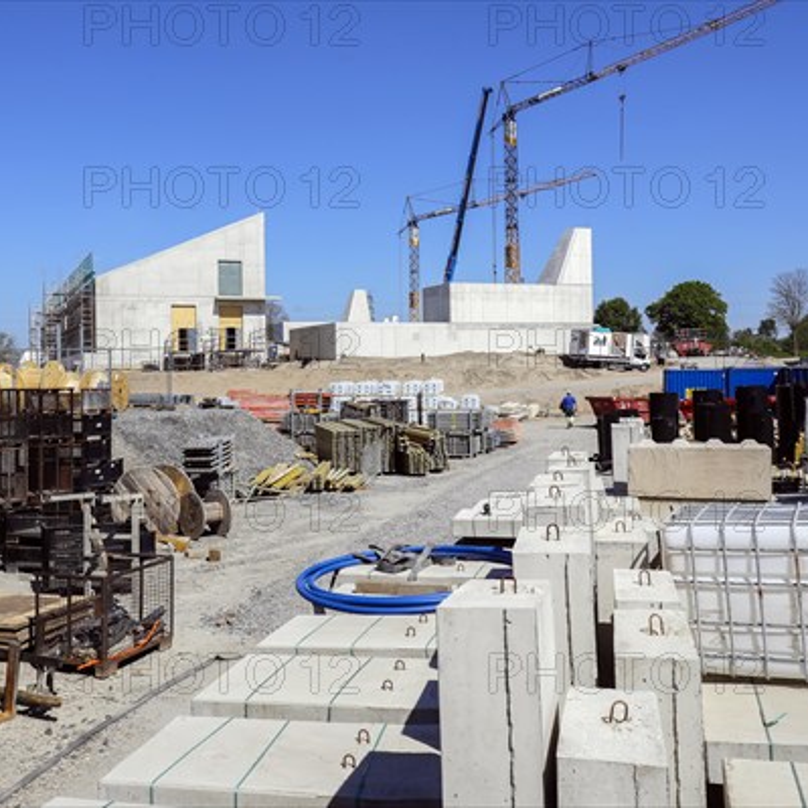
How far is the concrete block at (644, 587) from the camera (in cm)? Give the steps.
Edge pixels: (613, 592), (682, 592)
True size: about 32.4 cm
Size in pixels = 682 - 613 = 69 px
Focal length: about 980 px
Distance = focal length * true size / size in pixels = 980 * 32.4 / 69 = 460.2 cm
